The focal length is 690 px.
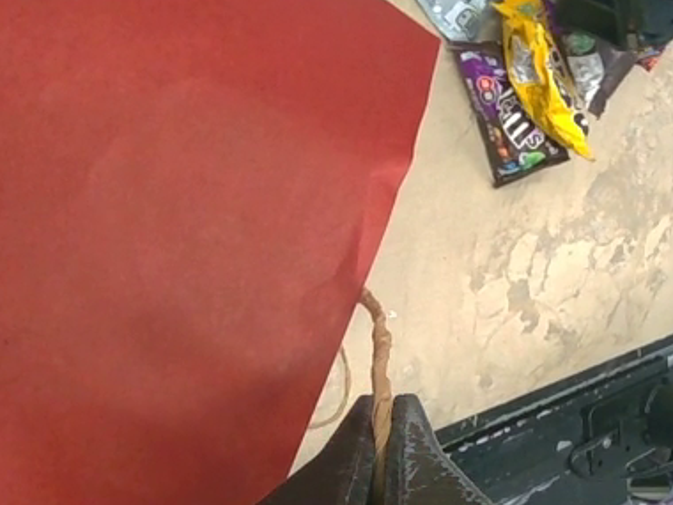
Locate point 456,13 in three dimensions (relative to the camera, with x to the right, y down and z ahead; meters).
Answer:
(0.084, -0.168, 0.485)

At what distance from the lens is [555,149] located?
503 millimetres

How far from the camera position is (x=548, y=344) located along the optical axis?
565 millimetres

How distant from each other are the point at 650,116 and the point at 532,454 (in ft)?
1.076

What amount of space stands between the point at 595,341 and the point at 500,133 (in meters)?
0.226

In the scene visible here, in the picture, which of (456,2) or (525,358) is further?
(525,358)

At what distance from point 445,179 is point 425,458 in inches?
16.28

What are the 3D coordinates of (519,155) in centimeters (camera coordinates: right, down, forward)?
(13.4, -7.1, 49.6)

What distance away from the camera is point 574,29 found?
0.445 meters

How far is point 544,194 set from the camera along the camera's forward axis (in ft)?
1.808

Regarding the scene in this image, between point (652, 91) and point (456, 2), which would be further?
point (652, 91)

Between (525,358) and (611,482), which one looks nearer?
(525,358)

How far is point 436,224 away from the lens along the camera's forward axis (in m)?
0.499

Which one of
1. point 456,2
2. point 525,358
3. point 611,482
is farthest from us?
point 611,482

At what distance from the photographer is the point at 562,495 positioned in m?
0.574

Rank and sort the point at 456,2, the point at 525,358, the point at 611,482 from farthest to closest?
the point at 611,482, the point at 525,358, the point at 456,2

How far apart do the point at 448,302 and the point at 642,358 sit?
247 mm

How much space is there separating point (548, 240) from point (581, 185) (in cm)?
6.0

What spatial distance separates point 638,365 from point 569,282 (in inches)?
5.02

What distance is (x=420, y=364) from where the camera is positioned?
500mm

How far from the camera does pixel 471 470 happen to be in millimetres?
526

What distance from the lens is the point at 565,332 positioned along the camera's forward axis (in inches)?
22.60

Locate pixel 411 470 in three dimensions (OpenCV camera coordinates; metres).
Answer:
(0.011, 0.031, 0.096)
